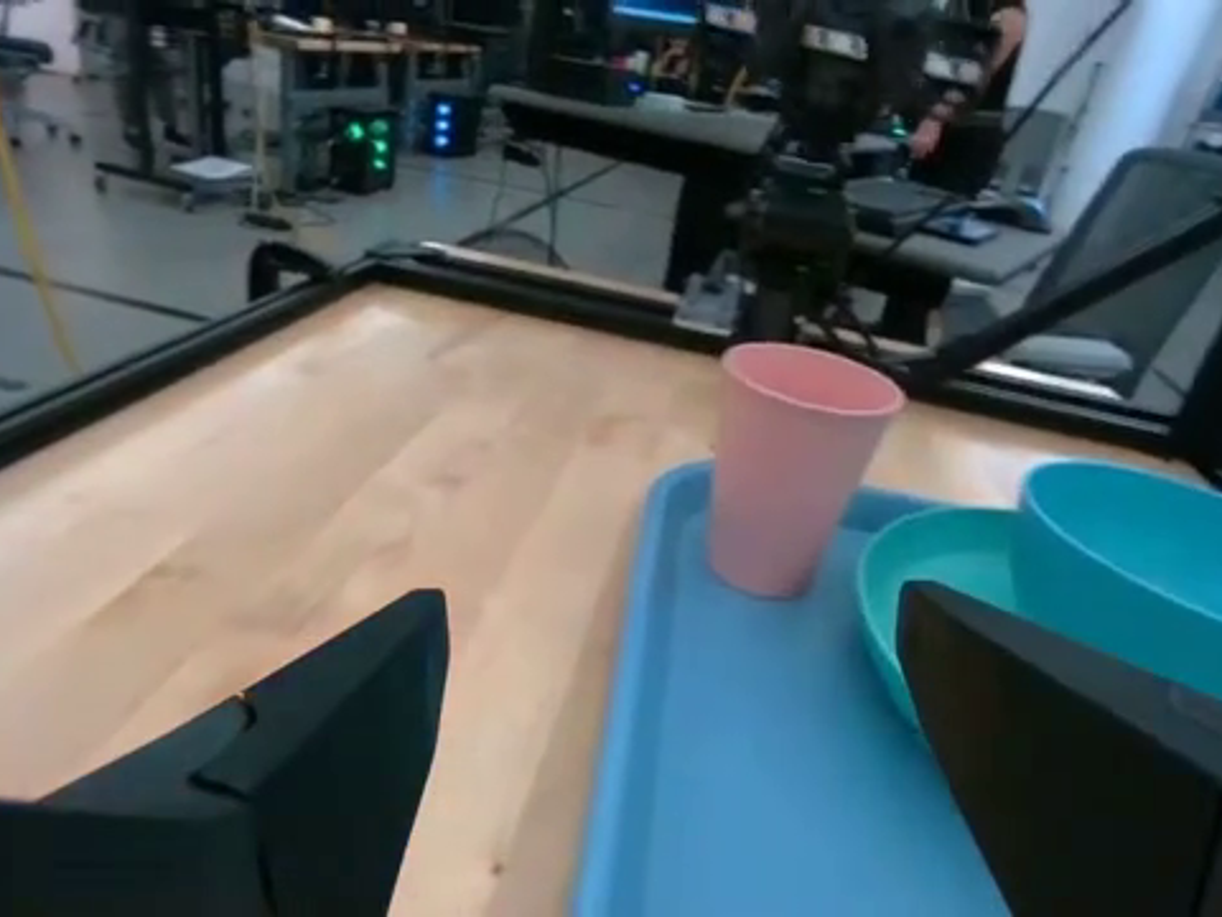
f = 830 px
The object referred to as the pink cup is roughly 0.122m long.
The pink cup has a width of 0.068m.
